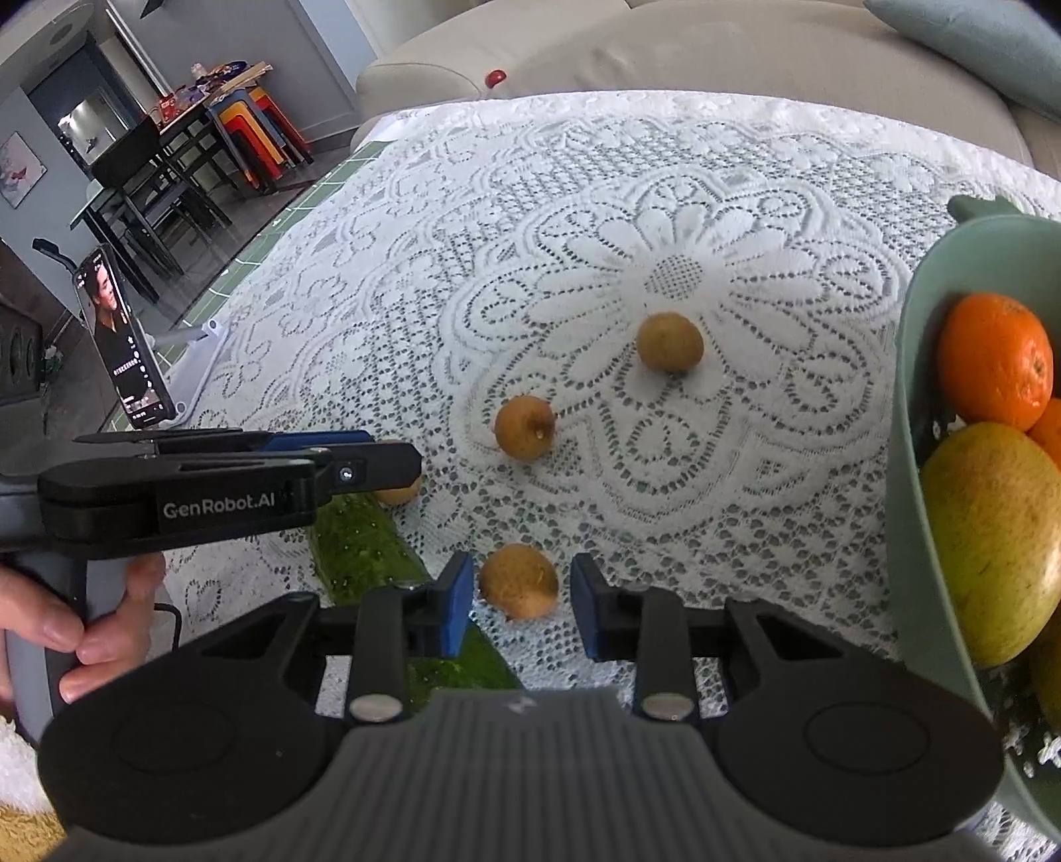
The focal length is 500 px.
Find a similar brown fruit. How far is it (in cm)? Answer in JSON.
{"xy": [517, 579], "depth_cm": 14.0}
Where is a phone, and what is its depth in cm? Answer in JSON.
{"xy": [123, 348], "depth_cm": 29.0}
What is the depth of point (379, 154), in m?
0.519
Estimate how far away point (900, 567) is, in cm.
8.7
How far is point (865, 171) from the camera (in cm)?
23.4
